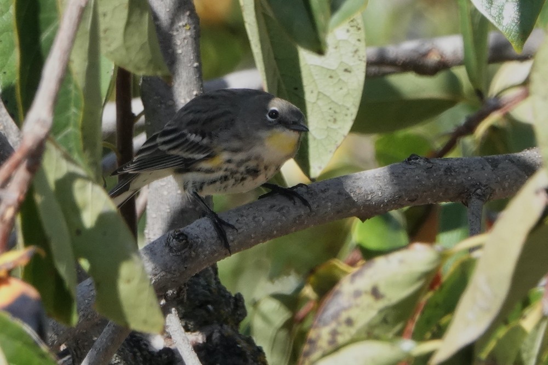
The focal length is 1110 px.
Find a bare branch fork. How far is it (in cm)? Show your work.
Position in the image: (326, 208)
Endpoints: (53, 323), (533, 149)
Apparent span = √((533 - 53)² + (323 - 149)²) = 511 px
True span ≈ 27.4 cm
Depth = focal length · true span / apparent span = 1110 · 27.4 / 511 = 59.5 cm
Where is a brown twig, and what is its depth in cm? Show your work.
Position in the image: (124, 136)
Endpoints: (119, 67), (134, 235)
Apparent span = √((134 - 119)² + (235 - 67)²) = 169 px
True span ≈ 10.3 cm
Depth = focal length · true span / apparent span = 1110 · 10.3 / 169 = 67.7 cm
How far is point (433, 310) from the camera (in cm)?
46.2
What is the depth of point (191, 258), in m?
0.55
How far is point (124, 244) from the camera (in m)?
0.43
